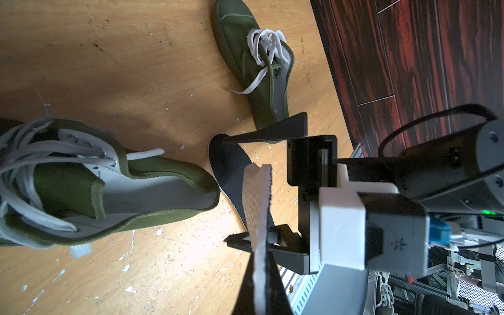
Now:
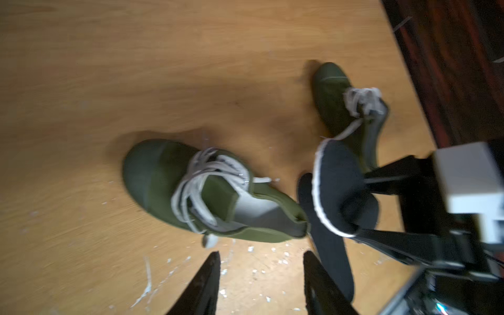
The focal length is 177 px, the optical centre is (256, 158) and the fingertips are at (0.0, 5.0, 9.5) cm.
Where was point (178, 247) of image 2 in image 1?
[36, 266]
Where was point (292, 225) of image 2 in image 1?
[201, 196]
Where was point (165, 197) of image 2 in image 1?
out of view
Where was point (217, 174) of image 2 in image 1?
[54, 160]
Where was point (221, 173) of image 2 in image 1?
[64, 157]
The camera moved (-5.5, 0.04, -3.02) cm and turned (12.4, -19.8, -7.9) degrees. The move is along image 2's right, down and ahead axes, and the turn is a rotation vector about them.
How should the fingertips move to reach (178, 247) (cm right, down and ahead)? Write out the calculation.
In image 1: (36, 266)
Lens distortion: small
With the camera's turn undone = (36, 266) rotated by (-12.4, 19.8, 7.9) degrees = (121, 258)
Disparity in x = 121 − 178 = -57 px
Pixels from centre = 121 − 256 = -135 px
Depth = (focal length × move right − pixels from centre × move ahead) ÷ disparity = (177 × (-5.5) − (-135) × (-3.02)) ÷ (-57) = (-973.5 − 407.7) ÷ (-57) = -1381.2 ÷ (-57) = 24.2 cm
Right of the camera ≈ -10.8 cm
Down from the camera ≈ 11.4 cm
From the fingertips = (right, down, depth) − fingertips = (-10.8, 11.4, 24.2) − (0.0, 5.0, 9.5) = (-10.8, 6.4, 14.7) cm
Between the fingers? no
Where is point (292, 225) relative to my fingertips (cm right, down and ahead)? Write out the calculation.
In image 1: (201, 196)
Lens distortion: small
With the camera's turn undone = (201, 196) rotated by (-12.4, 19.8, 7.9) degrees = (255, 232)
Disparity in x = 255 − 292 = -37 px
Pixels from centre = 255 − 256 = -1 px
Depth = (focal length × move right − pixels from centre × move ahead) ÷ disparity = (177 × (-5.5) − (-1) × (-3.02)) ÷ (-37) = (-973.5 − 3.02) ÷ (-37) = -976.52 ÷ (-37) = 26.4 cm
Right of the camera ≈ 5.3 cm
Down from the camera ≈ 9.3 cm
From the fingertips = (right, down, depth) − fingertips = (5.3, 9.3, 26.4) − (0.0, 5.0, 9.5) = (5.3, 4.3, 16.9) cm
Between the fingers? no
